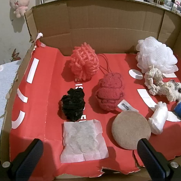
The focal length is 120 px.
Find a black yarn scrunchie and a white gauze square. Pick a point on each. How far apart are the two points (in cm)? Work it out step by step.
Black yarn scrunchie: at (72, 105), depth ≈ 15.3 cm
White gauze square: at (83, 143), depth ≈ 14.3 cm
Difference across the image ≈ 4.9 cm
Depth difference = 15.3 - 14.3 = 1.0 cm
Total distance = sqrt(difference across the image^2 + depth difference^2) = sqrt(4.9^2 + 1.0^2) = 5.0 cm
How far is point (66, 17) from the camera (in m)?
0.182
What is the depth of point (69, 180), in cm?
12.1
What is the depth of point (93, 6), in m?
0.169
